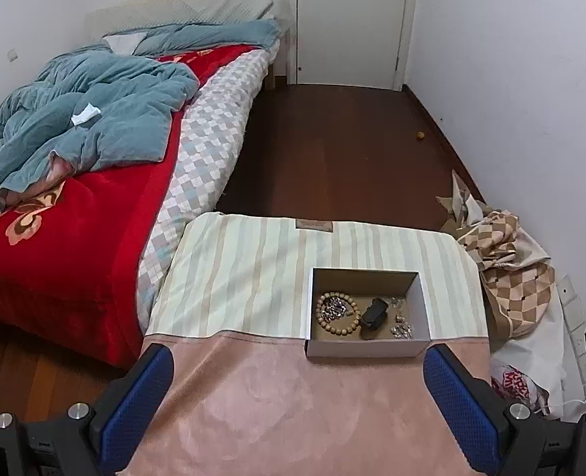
[request] Let me check the distance from the spot at x=137, y=406 to the spot at x=301, y=17.
Options: 2422 mm | 3443 mm | 1704 mm | 4895 mm
[reply] 2422 mm
[request] I'd like the distance from the camera to the spot at x=334, y=106.
Options: 1986 mm | 3963 mm
[reply] 1986 mm
[request] Depth comparison between the spot at x=302, y=208 and the spot at x=429, y=366: which is farther?
Options: the spot at x=302, y=208 | the spot at x=429, y=366
[reply] the spot at x=302, y=208
